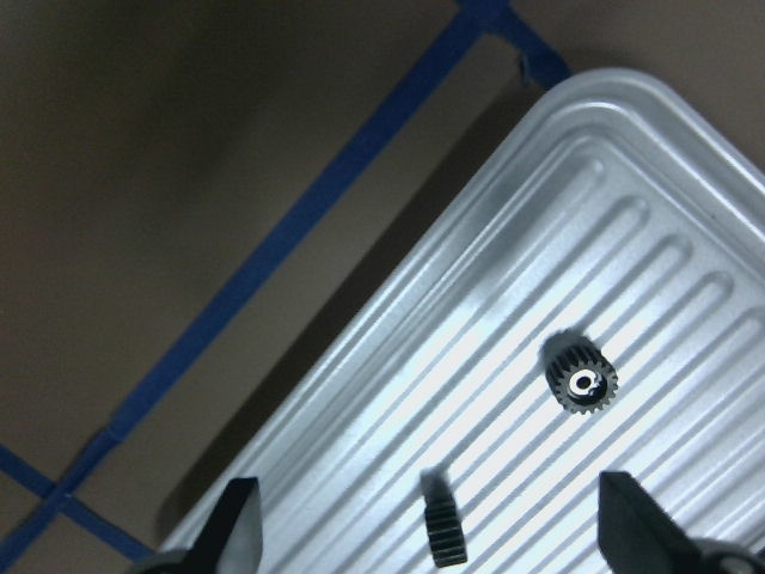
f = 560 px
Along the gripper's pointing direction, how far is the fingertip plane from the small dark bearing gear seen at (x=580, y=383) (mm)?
approx. 39 millimetres
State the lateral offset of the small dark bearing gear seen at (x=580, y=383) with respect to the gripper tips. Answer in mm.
57 millimetres right
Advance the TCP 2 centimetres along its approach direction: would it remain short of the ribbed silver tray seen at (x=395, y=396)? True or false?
true
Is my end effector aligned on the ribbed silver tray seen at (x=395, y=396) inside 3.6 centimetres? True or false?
true
